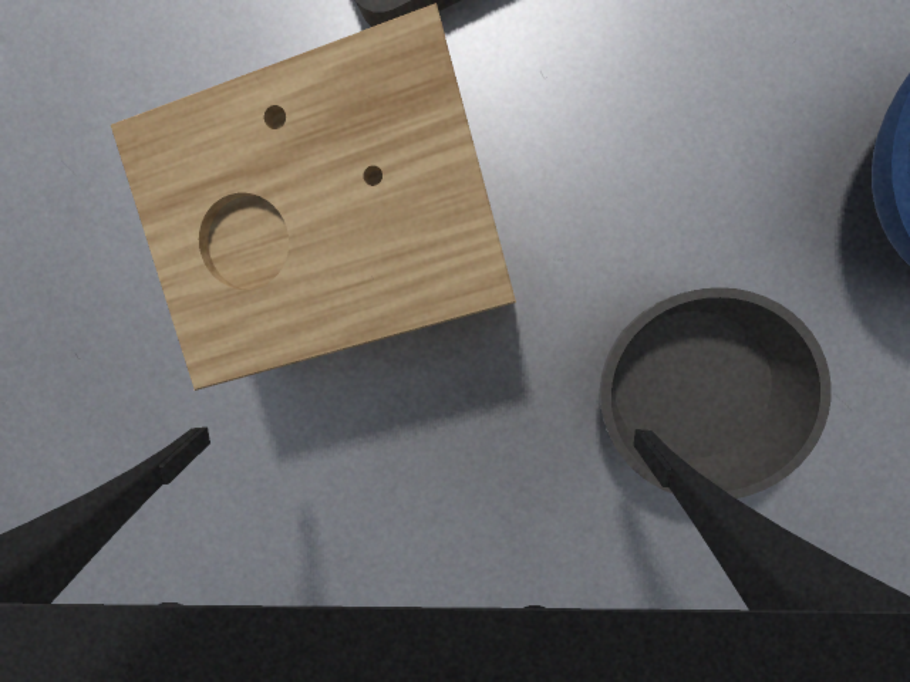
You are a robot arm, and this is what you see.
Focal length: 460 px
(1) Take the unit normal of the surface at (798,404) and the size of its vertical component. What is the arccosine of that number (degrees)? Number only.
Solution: 76
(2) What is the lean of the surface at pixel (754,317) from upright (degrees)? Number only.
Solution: 18
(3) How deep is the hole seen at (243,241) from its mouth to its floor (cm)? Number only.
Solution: 0.4
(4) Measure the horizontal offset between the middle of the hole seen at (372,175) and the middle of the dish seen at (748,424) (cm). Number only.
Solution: 11.2
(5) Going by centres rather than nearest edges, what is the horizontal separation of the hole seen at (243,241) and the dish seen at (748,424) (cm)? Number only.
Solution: 13.7
